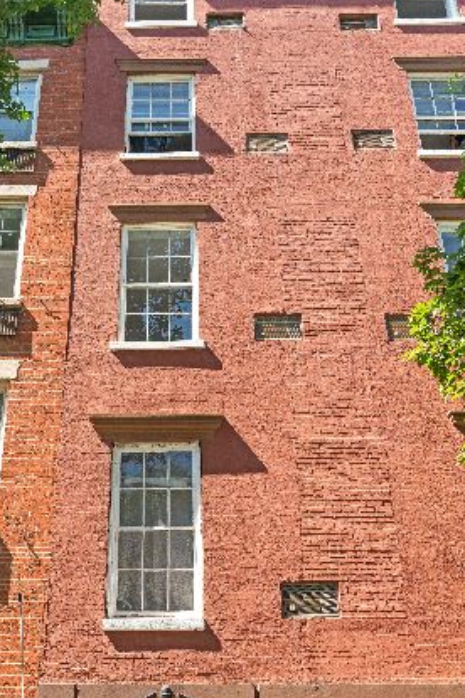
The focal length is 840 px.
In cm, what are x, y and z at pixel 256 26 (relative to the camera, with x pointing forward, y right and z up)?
(1810, 50, 685)

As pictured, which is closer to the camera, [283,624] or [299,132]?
[283,624]

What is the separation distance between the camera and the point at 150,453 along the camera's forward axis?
1333 cm

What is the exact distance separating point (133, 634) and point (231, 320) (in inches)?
215

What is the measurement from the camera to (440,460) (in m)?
13.3

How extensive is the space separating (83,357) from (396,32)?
33.0ft

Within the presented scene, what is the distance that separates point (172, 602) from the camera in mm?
12216

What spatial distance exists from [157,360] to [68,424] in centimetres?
184

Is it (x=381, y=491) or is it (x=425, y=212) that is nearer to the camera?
(x=381, y=491)

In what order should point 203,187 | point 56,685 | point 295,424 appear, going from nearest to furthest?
point 56,685 → point 295,424 → point 203,187

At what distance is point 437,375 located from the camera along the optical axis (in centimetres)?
1152

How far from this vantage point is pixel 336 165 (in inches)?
634

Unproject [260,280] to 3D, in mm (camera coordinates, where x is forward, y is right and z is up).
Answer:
(14788, 474, 1201)

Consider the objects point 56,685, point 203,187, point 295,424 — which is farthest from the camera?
point 203,187

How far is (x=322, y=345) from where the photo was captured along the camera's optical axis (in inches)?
558

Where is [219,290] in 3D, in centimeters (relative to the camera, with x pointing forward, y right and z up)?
(1469, -23, 102)

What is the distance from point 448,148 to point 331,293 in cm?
451

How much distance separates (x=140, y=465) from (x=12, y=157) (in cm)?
691

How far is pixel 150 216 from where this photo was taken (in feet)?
50.6

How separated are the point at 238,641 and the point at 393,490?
3327 millimetres

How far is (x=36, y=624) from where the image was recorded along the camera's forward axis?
1187 cm

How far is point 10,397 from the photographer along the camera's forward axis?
44.9ft
